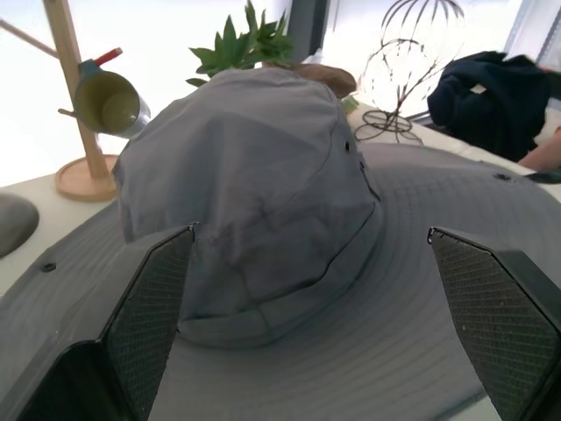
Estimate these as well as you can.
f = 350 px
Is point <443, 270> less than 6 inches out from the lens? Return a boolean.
true

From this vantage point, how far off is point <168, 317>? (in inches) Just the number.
3.4

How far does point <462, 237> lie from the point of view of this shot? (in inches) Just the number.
3.6

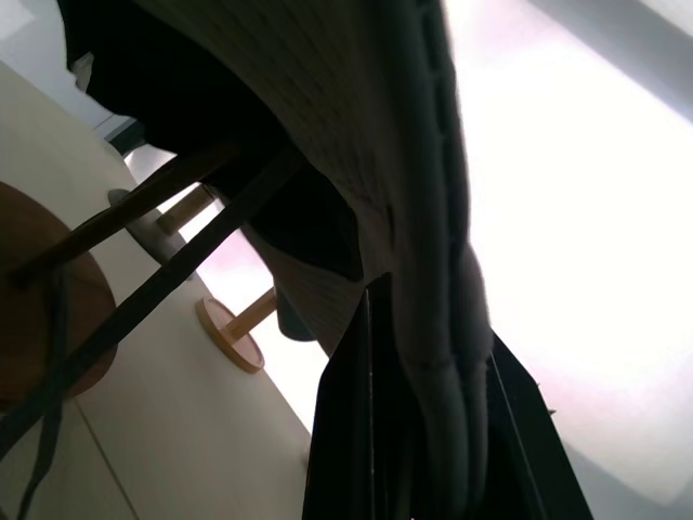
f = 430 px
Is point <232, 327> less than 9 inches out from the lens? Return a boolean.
false

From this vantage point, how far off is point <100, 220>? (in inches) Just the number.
7.5

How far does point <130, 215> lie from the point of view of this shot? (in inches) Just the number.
7.4

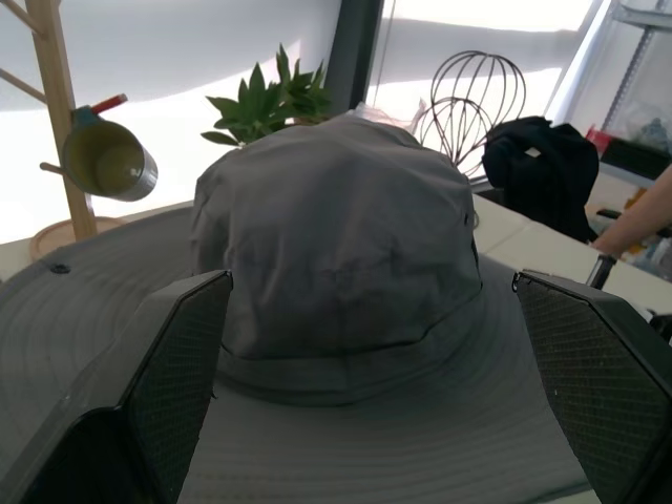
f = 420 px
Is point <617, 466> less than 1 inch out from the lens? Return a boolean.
false

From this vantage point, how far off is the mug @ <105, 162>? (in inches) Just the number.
17.9

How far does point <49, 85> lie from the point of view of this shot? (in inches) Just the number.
15.8

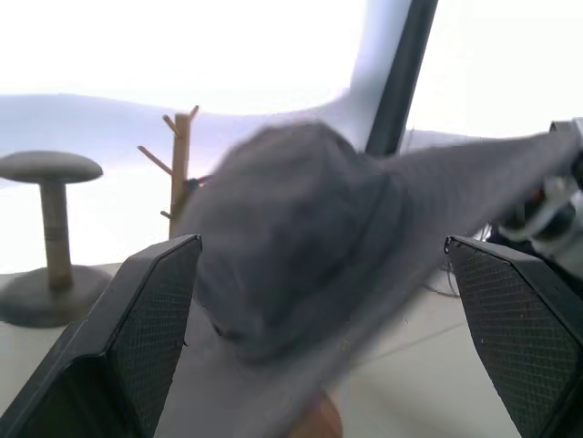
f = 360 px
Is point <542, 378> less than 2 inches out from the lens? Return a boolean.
false

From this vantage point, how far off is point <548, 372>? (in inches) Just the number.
2.6

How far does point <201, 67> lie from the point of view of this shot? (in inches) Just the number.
26.4

